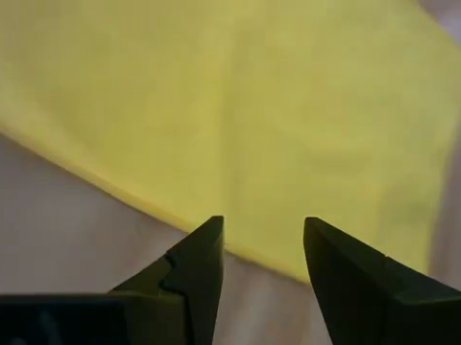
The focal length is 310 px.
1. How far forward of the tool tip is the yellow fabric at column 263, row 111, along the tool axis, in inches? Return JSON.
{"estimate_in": 4.9}
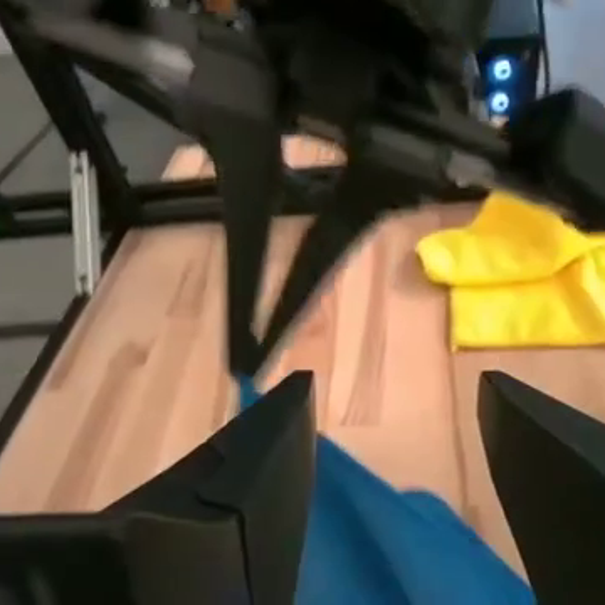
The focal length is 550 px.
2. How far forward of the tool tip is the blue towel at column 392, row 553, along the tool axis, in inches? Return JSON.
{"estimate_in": 6.3}
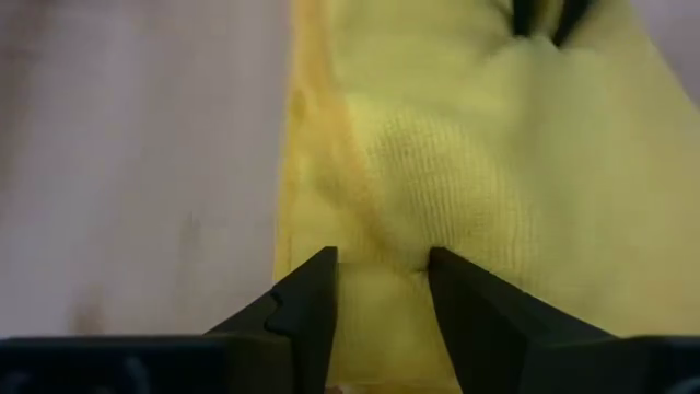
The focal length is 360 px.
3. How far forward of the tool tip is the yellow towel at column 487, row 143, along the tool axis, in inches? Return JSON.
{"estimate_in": 0.8}
